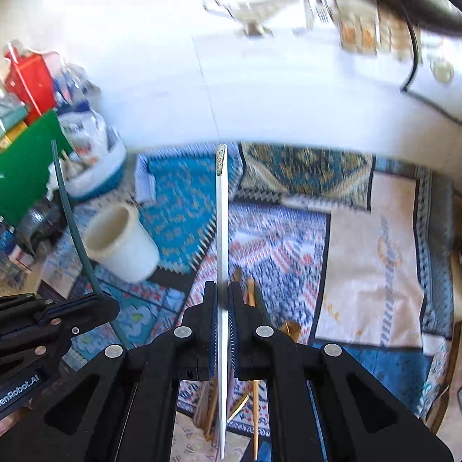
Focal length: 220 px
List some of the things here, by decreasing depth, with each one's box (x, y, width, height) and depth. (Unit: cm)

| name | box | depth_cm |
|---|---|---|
| patchwork cloth | [135, 144, 107, 129] | 43.0 |
| patchwork cloth | [237, 143, 137, 66] | 39.0 |
| white plastic bag | [59, 111, 49, 55] | 34.0 |
| white bucket | [83, 203, 77, 80] | 30.8 |
| patchwork cloth | [178, 203, 150, 233] | 30.2 |
| wooden stick | [247, 278, 9, 29] | 28.1 |
| patchwork cloth | [315, 172, 109, 176] | 22.9 |
| wooden stick | [227, 388, 24, 36] | 19.5 |
| wooden stick | [204, 386, 14, 51] | 19.1 |

